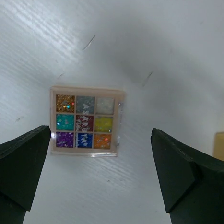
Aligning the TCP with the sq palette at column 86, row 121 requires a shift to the left.
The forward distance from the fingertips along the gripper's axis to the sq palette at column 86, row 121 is 3 centimetres.
